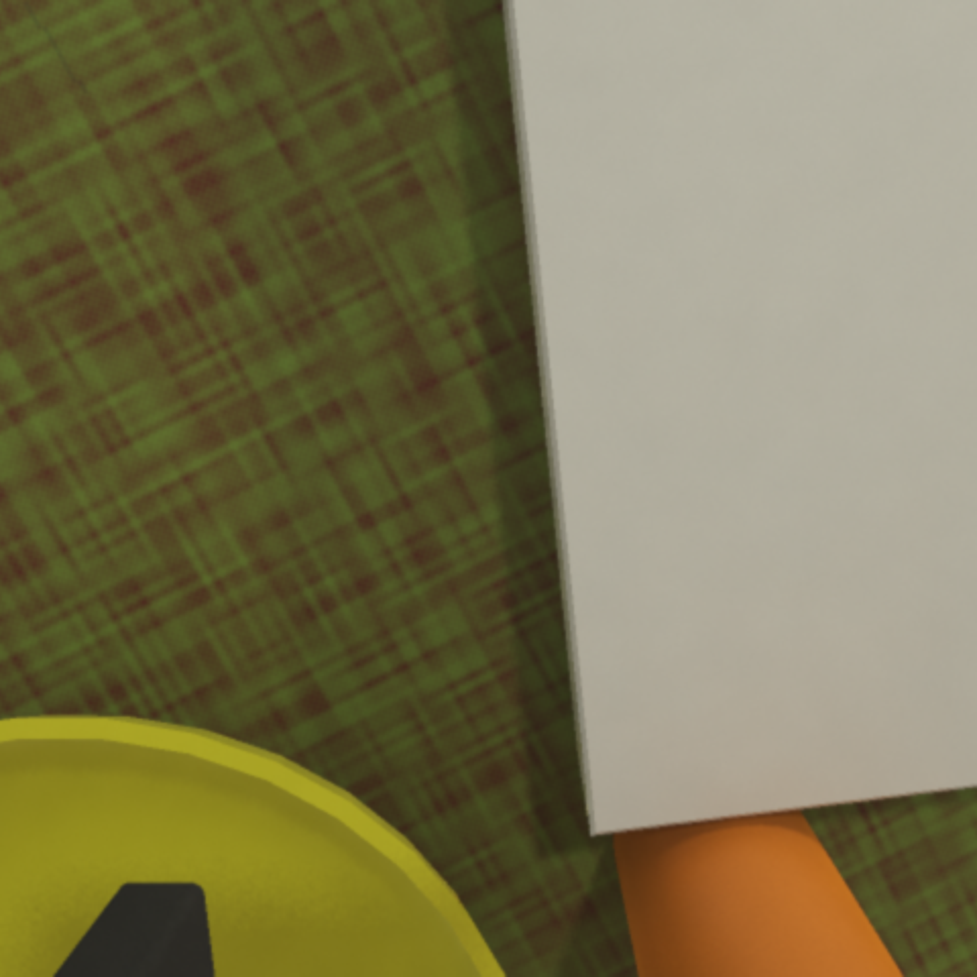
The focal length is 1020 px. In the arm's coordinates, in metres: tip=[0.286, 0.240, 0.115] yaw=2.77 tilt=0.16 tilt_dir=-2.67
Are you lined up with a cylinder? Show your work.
Cylinder: pixel (743, 902)
Where the gripper would land: (648, 718)
Error right in the picture ≈ 0.010 m
Error up in the picture ≈ -0.018 m
Picture right, in the arm's axes = (cos(yaw), sin(yaw)) = (cos(2.77), sin(2.77)) = (-0.932, 0.363)
Picture up, in the arm's axes = (-sin(yaw), cos(yaw)) = (-0.363, -0.932)
Move = error right × picture right + error up × picture up = 0.010 × (-0.932, 0.363) + (-0.018) × (-0.363, -0.932) = (-0.003, 0.020) m
Target = tip + move = (0.286, 0.240) + (-0.003, 0.020) = (0.283, 0.260) m
Distance to move = √((-0.003)² + 0.020²) = 0.02022 m
Lined up (within 0.02 m)? 0.02022 ≥ 0.02, so no
